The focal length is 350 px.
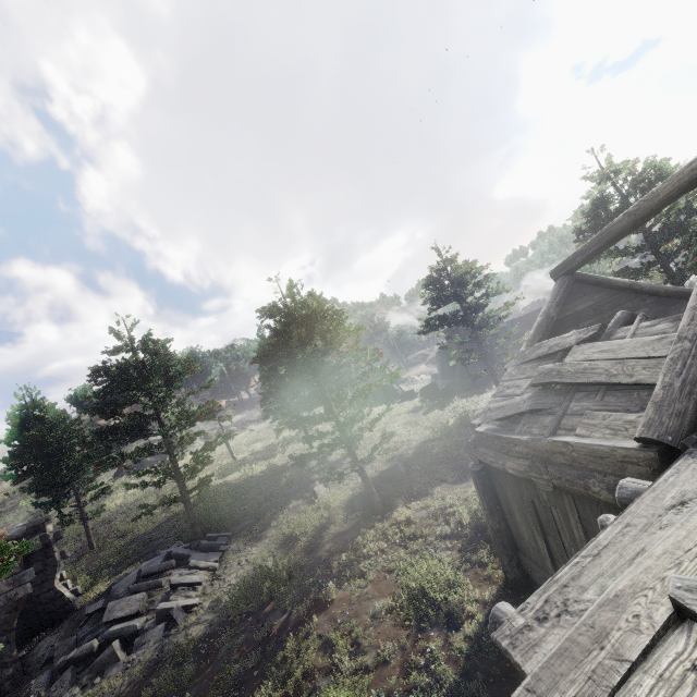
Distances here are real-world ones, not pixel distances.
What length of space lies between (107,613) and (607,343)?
16.8 m

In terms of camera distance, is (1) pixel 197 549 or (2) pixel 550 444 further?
(1) pixel 197 549

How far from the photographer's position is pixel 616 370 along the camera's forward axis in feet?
16.8

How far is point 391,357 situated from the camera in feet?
209

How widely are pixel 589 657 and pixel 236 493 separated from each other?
22913 mm

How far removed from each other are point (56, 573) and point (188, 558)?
5999 mm

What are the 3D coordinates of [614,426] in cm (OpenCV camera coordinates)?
(349, 102, 457)

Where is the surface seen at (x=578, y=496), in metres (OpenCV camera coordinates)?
(3.48, 2.23, 5.26)

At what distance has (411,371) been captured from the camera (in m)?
56.1

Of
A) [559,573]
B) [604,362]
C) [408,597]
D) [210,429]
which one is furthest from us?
[210,429]

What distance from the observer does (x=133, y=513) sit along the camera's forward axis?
25.5m

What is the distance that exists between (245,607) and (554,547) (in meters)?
8.87

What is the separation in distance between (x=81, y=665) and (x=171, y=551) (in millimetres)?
4211

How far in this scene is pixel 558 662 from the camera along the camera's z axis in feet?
8.04

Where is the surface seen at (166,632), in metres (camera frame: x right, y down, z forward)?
(-5.64, 8.77, 10.77)

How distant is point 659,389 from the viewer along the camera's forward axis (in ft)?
13.1

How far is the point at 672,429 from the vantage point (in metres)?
3.69

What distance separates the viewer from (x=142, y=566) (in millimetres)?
14562

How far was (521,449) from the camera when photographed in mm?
6289

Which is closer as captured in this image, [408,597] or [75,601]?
[408,597]

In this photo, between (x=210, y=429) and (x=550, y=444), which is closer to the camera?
(x=550, y=444)

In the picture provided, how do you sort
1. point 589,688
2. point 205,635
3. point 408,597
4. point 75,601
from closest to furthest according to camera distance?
point 589,688 < point 408,597 < point 205,635 < point 75,601

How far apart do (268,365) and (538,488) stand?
11259 millimetres
